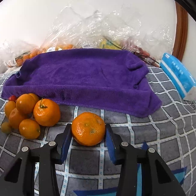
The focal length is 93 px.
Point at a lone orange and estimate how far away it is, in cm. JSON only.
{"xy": [88, 128], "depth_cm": 9.8}
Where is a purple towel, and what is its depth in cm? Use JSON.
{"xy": [80, 75], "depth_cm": 21.9}
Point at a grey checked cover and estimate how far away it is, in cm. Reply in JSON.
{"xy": [162, 132], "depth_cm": 10.2}
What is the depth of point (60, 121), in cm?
14.2
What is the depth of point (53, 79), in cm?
21.6
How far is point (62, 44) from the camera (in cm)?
33.1
